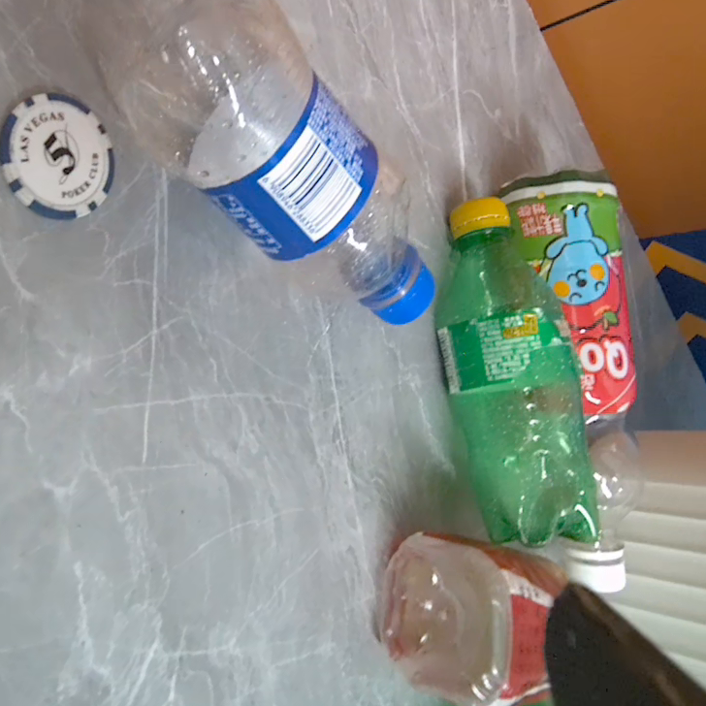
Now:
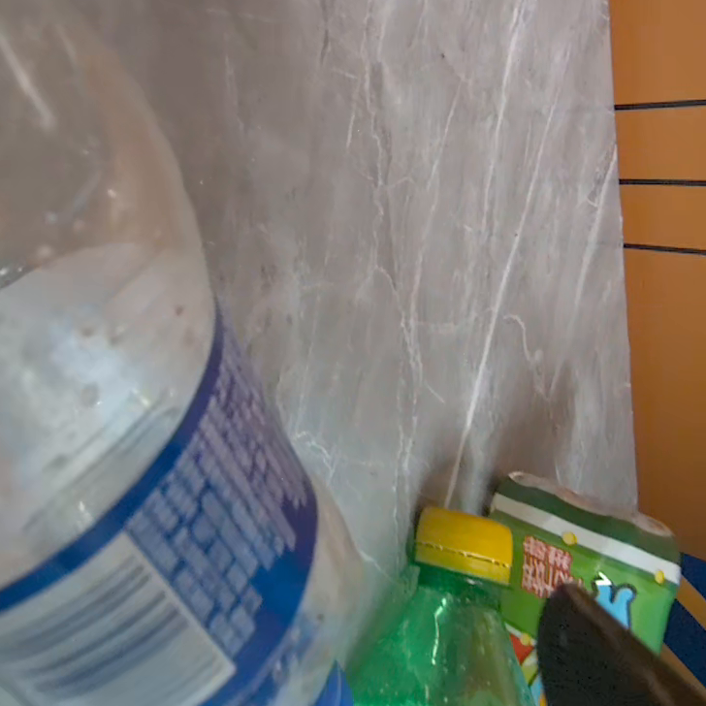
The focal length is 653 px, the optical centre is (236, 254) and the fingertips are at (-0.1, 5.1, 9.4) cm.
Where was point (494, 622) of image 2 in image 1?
[507, 246]
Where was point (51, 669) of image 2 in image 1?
[287, 198]
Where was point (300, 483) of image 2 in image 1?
[364, 139]
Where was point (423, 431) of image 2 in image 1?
[434, 169]
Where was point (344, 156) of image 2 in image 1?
[331, 21]
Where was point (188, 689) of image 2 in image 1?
[343, 199]
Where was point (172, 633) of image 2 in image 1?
[331, 173]
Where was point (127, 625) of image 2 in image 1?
[313, 172]
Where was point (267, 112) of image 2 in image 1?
[288, 9]
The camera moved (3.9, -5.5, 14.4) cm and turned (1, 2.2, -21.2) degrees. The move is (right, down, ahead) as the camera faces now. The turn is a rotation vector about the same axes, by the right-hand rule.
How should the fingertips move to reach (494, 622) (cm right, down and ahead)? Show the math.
Same point in image 1: (507, 246)
Lens distortion: small, but non-square pixels can throw off triangulation
Depth ≈ 20.4 cm
Right of the camera ≈ 8.1 cm
Down from the camera ≈ 10.7 cm
From the fingertips = (right, down, depth) − fingertips = (8.1, 10.7, 20.4) − (-0.1, 5.1, 9.4) = (8.2, 5.6, 11.0) cm
If I closed now, would that point be between the fingertips? no
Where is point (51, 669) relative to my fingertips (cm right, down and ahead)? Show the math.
Same point in image 1: (287, 198)
Lens distortion: small
Without the rotation = (287, 198) rotated by (-1, -2.2, 21.2) degrees = (277, 227)
Parallax in y = 227 − 669 = -442 px
Pixels from centre = 227 − 254 = -27 px
Depth = (focal length × move down − pixels from centre × move ahead) ÷ parallax = (653 × (-5.5) − (-27) × 14.4) ÷ (-442) = (-3591.5 − (-388.8)) ÷ (-442) = -3202.7 ÷ (-442) = 7.2 cm
Right of the camera ≈ -2.0 cm
Down from the camera ≈ 4.3 cm
From the fingertips = (right, down, depth) − fingertips = (-2.0, 4.3, 7.2) − (-0.1, 5.1, 9.4) = (-1.9, -0.8, -2.2) cm
If I closed now, would that point be between the fingertips? maybe
